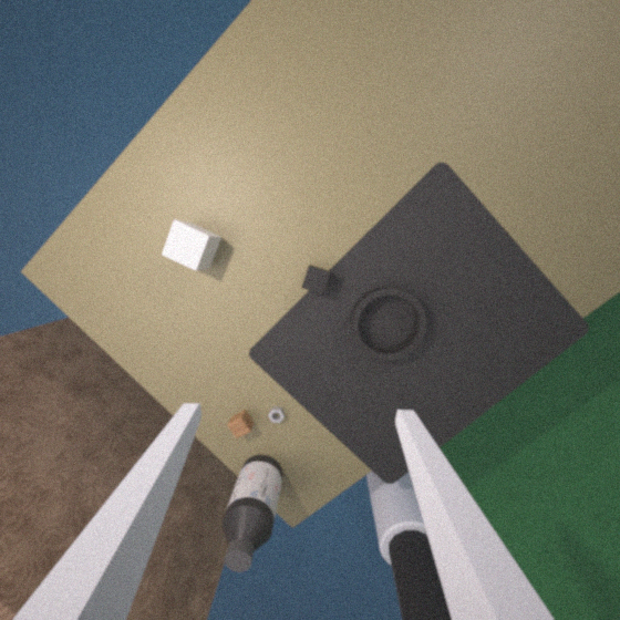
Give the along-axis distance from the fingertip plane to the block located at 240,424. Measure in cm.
21.6 centimetres
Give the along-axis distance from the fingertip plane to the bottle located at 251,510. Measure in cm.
13.1 centimetres
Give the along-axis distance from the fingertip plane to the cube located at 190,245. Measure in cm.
25.3 centimetres
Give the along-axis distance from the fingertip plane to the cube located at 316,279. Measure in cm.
25.1 centimetres
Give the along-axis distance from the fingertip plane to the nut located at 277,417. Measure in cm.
23.3 centimetres
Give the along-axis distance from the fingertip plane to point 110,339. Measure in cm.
27.4 centimetres
